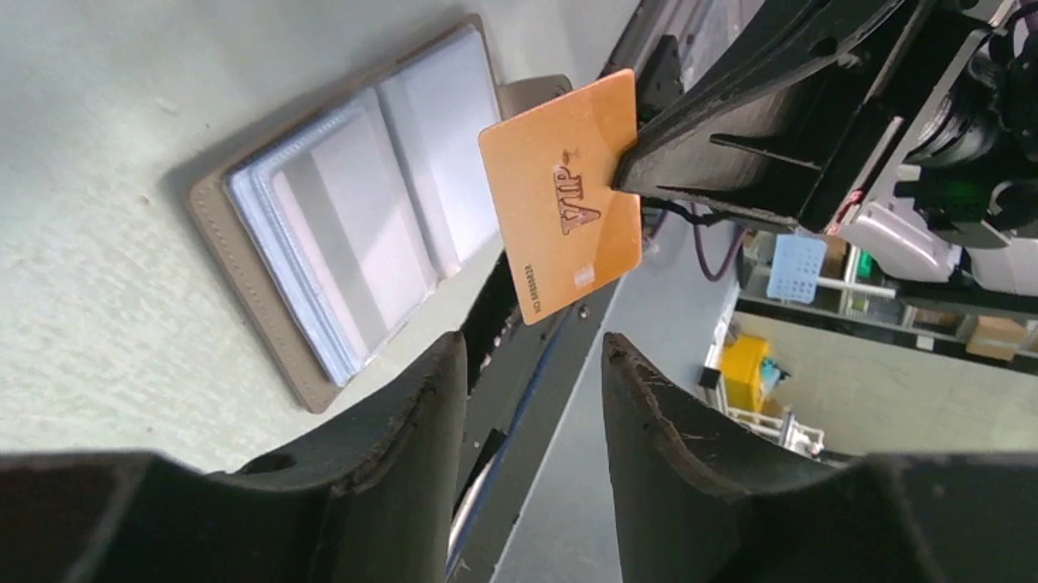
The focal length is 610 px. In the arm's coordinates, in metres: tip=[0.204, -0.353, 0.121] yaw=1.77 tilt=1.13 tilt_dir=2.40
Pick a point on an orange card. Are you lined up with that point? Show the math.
Orange card: pixel (562, 211)
Where the gripper would land if lowered straight down: (253, 276)
Error right in the image ≈ 0.057 m
Error up in the image ≈ 0.019 m
Image right, in the arm's axes = (cos(yaw), sin(yaw)) = (cos(1.77), sin(1.77)) = (-0.198, 0.980)
Image up, in the arm's axes = (-sin(yaw), cos(yaw)) = (-0.980, -0.198)
Move = error right × image right + error up × image up = 0.057 × (-0.198, 0.980) + 0.019 × (-0.980, -0.198) = (-0.030, 0.052) m
New position = tip + move = (0.204, -0.353) + (-0.030, 0.052) = (0.174, -0.301) m
Distance to move = √((-0.030)² + 0.052²) = 0.060 m
Lined up (within 0.02 m)? 0.060 ≥ 0.02, so no
